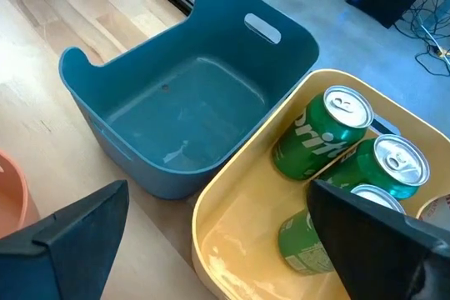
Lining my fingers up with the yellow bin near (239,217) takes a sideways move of 4.1 centimeters right.
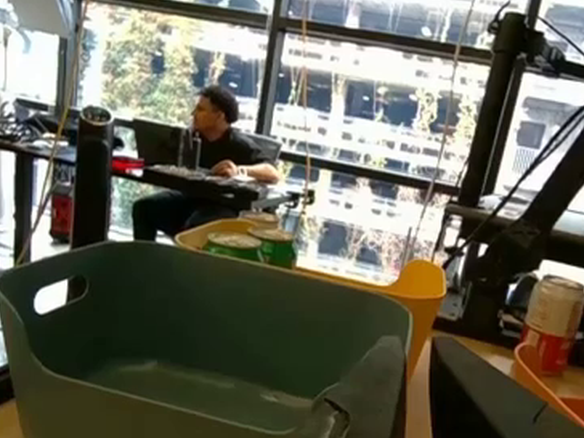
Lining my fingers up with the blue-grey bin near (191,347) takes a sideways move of 16.5 centimeters left.
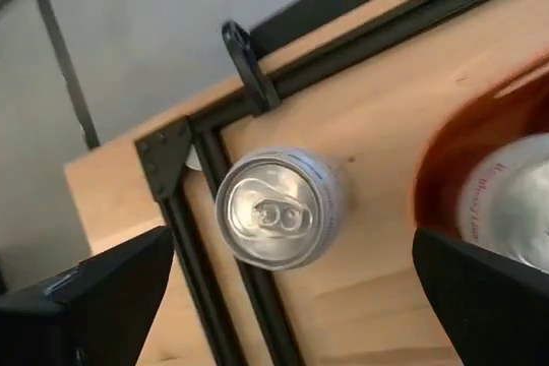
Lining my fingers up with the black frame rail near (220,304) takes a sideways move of 4.1 centimeters left.
